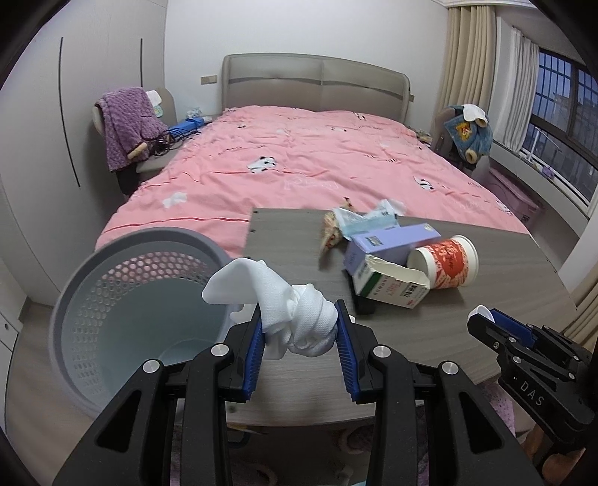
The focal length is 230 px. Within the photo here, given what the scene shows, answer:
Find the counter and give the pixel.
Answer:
(504,299)

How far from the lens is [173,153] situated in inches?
41.65

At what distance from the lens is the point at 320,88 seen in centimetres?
175.4

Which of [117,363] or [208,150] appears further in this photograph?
[208,150]

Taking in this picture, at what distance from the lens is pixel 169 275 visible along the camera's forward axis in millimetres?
323

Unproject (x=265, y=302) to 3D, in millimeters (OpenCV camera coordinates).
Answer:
(-15, 20, 96)

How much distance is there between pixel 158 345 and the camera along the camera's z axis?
36.3 cm

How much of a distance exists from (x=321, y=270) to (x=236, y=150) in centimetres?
71.9

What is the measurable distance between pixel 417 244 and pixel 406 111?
8.016ft

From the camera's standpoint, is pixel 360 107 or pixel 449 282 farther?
pixel 360 107

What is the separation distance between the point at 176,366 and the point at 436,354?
24.7 centimetres

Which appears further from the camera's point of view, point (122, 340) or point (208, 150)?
point (208, 150)

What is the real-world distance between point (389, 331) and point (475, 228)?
37.2cm

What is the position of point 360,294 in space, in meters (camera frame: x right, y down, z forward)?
(0.063, 0.042, 0.232)

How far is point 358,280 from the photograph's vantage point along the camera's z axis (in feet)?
0.776

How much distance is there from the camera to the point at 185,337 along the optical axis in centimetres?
39.8

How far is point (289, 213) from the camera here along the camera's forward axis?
14.48 inches

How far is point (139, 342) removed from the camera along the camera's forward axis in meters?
0.313
